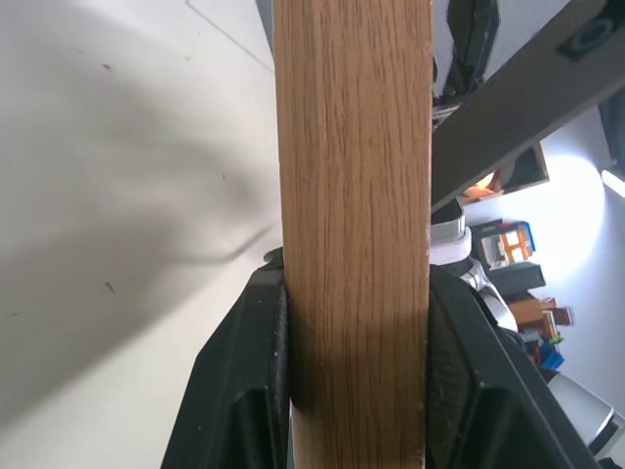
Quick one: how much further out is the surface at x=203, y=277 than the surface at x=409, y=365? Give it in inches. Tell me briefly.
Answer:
Something like 7.7 inches.
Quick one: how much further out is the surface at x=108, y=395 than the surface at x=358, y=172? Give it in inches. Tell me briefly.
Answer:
Something like 4.0 inches.
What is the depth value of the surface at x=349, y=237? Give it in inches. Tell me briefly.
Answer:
2.8 inches from the camera.
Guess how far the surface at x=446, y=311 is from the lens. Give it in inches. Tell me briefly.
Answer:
It's 2.7 inches away.
